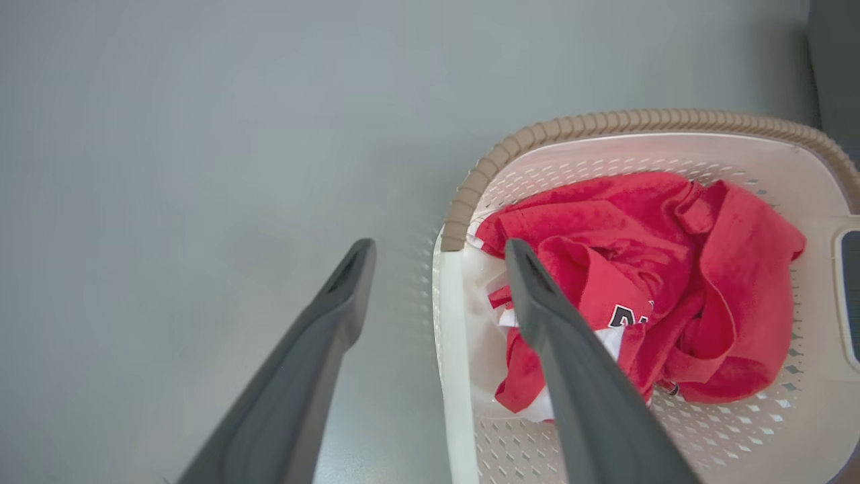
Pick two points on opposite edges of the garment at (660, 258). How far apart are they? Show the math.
Physical span ≈ 17.6 cm
Edge pixels: (578, 183), (779, 368)
Span in pixels = √((779 − 578)² + (368 − 183)²) = 273 px
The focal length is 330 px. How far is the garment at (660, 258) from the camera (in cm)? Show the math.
Depth = focal length × physical span / span in pixels = 330 × 17.6 / 273 = 21.3 cm
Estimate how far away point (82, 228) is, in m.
0.24
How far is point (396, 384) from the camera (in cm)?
27.4
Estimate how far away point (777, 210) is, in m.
0.21
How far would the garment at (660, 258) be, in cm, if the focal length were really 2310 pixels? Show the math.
Depth = focal length × physical span / span in pixels = 2310 × 17.6 / 273 = 148.9 cm
